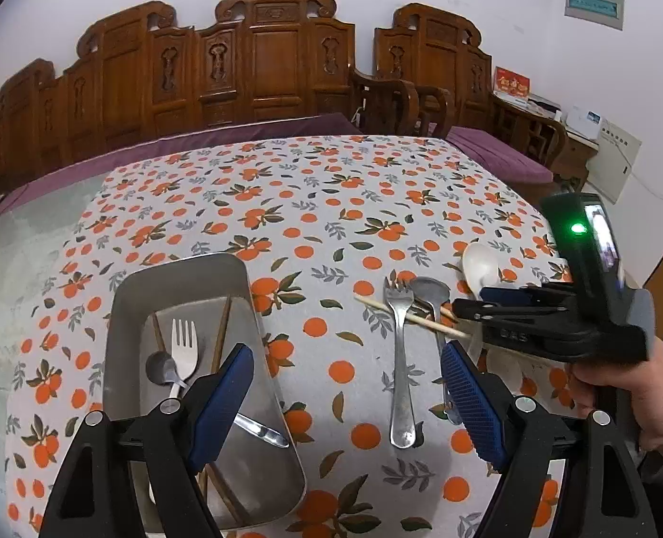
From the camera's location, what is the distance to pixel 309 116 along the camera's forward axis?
114.7 centimetres

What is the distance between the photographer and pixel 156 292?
0.24m

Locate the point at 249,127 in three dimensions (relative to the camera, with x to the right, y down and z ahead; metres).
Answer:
(-0.324, -0.545, 1.011)

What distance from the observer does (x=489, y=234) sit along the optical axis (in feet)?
1.25

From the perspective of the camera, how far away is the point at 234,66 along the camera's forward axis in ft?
3.16

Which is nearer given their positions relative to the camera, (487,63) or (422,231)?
(422,231)

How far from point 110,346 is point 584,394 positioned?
35.3 centimetres

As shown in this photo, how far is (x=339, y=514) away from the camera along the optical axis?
14.2 centimetres

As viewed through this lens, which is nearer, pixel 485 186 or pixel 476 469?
pixel 476 469

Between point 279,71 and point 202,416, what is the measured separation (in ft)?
4.29

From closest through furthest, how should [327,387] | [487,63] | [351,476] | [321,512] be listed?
1. [321,512]
2. [351,476]
3. [327,387]
4. [487,63]

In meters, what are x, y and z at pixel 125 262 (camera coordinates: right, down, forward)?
(-0.259, -0.008, 0.302)

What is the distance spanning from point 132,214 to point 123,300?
24.5cm

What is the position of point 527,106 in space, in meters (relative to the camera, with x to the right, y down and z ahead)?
(1.150, -0.977, 1.249)

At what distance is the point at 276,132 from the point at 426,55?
2.858ft

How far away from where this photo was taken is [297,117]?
1135 mm

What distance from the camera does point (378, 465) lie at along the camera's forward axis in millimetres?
170

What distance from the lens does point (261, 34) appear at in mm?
918

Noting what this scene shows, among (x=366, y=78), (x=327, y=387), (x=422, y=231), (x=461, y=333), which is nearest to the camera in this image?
(x=327, y=387)

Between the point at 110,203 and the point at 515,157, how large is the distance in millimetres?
1331

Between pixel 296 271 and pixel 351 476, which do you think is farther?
pixel 296 271

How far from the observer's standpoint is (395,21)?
3.270ft

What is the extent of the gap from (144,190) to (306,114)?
2.965 ft
